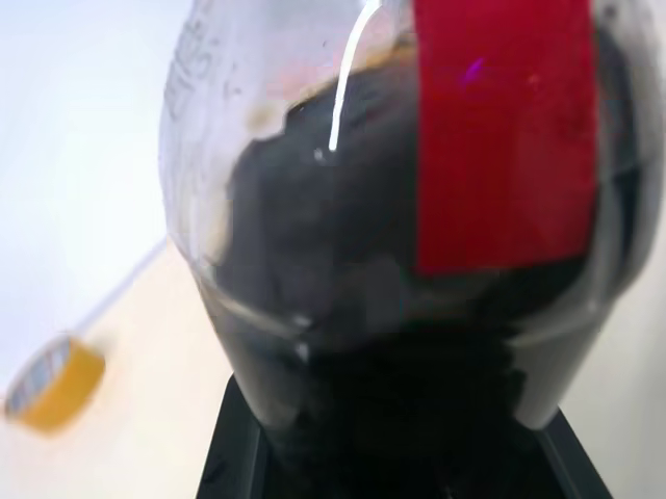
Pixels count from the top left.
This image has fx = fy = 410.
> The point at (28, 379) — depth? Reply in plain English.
0.435m, roughly.
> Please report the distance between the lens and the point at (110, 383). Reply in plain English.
Close to 0.428m.
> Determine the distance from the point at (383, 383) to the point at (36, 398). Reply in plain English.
That's roughly 0.459m.
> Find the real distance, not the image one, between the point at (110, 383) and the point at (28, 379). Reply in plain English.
I'd say 0.093m.
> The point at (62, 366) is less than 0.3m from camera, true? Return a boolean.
false
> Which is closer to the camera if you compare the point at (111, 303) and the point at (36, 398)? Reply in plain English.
The point at (36, 398).
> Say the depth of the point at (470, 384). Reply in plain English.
0.068m or so.
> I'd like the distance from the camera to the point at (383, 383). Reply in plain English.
Roughly 0.064m from the viewpoint.
